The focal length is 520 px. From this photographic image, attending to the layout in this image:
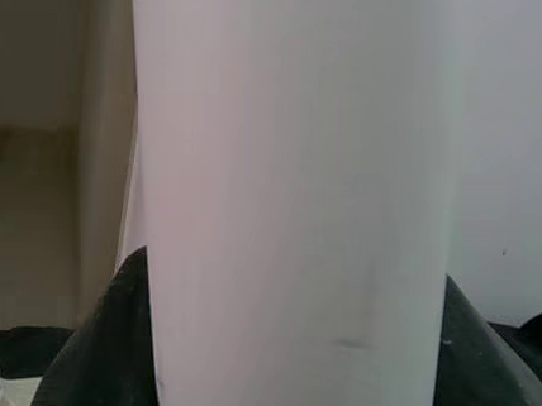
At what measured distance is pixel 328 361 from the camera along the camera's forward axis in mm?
54

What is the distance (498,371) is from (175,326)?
0.121ft

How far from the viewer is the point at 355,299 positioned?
0.054 m

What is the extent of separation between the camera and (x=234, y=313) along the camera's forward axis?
5.3 centimetres

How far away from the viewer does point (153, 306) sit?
60 mm

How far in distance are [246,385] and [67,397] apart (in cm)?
2.0

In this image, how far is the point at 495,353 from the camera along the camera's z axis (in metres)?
0.063

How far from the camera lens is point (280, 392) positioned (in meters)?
0.053

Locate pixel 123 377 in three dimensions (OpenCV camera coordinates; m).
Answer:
(-0.017, 0.020, 0.056)

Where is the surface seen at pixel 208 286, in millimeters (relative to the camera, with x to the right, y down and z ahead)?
(-7, 9, 54)

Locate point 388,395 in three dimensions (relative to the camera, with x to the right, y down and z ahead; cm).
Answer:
(1.3, 2.1, 5.6)

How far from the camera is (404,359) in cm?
5.7

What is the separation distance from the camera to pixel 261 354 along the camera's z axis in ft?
0.174

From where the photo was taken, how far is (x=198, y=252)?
0.178 feet
